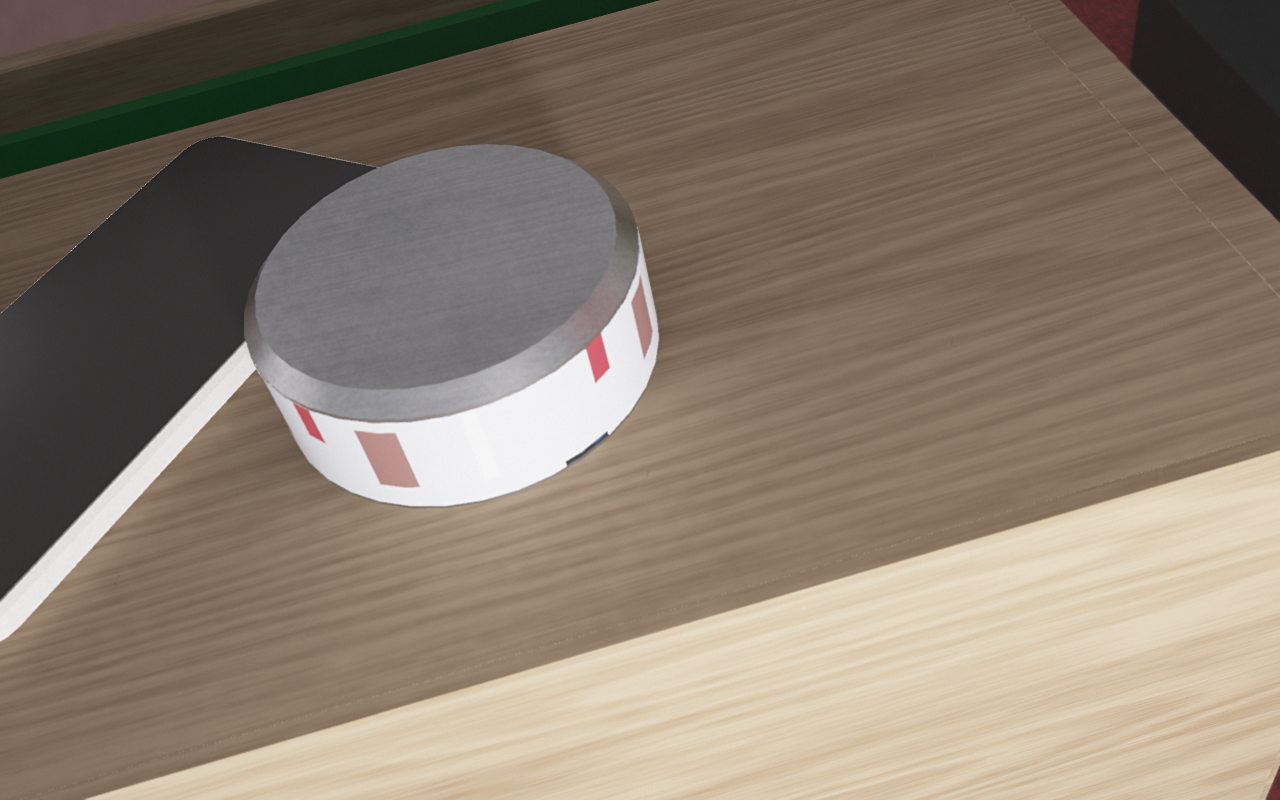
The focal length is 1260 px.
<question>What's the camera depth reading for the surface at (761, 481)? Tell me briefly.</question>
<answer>About 252mm.</answer>
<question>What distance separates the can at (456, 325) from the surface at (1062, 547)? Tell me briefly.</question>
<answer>Best guess: 125mm.</answer>
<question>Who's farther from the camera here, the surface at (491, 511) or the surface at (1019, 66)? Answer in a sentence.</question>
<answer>The more distant is the surface at (1019, 66).</answer>
